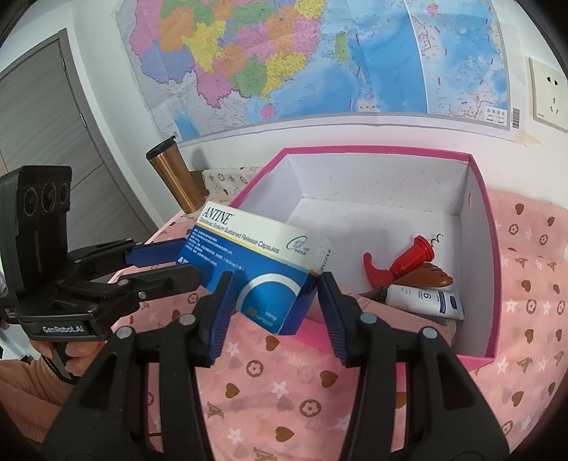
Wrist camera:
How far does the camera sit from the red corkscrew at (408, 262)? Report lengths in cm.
20.7 centimetres
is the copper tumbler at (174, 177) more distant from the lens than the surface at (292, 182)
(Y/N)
Y
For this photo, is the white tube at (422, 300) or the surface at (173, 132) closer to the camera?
the white tube at (422, 300)
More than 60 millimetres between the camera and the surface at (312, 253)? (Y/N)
Y
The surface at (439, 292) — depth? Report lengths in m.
0.168 metres
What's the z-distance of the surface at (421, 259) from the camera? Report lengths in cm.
20.4 centimetres
